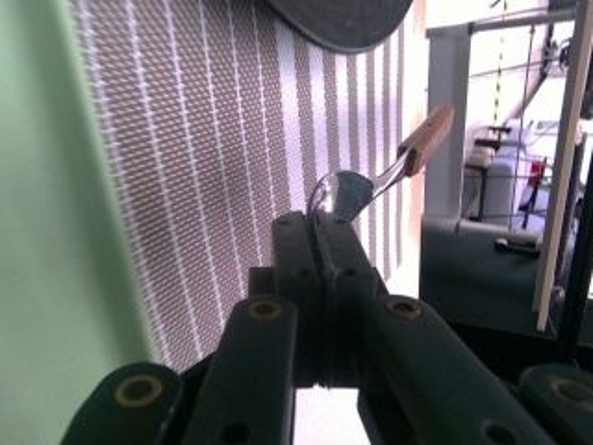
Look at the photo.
camera to the surface at (260,119) distance pls
Use centimeters. Use a full sentence.
=> Along the camera's viewing axis, the surface at (260,119) is 14.4 cm out.
distance the surface at (477,275) and the surface at (260,119)
Use centimeters. Use a full sentence.
=> The actual distance between the surface at (477,275) and the surface at (260,119) is close to 217.7 cm.
Who's farther from the camera here, the surface at (308,25) or the surface at (477,275)? Use a full sentence.
=> In terms of distance to the camera, between the surface at (308,25) and the surface at (477,275) the larger belongs to the surface at (477,275).
How do the surface at (325,38) and the surface at (125,347) compare, which is closer to the camera? Use a full sentence.
=> Between the surface at (325,38) and the surface at (125,347), the lens is nearest to the surface at (125,347).
Not the pixel distance, the real one: how far is the surface at (125,347) from the surface at (512,316)? Use centimeters. Use a full sentence.
=> A straight line from the surface at (125,347) to the surface at (512,316) would be 200.8 cm long.
What is the depth value of the surface at (512,316)? Use centimeters. Use a full sentence.
=> The camera is separated from the surface at (512,316) by 181.3 cm.
I'd like the distance from the camera to the surface at (138,190). Use centimeters. Use a full sentence.
=> The camera is separated from the surface at (138,190) by 10.5 cm.
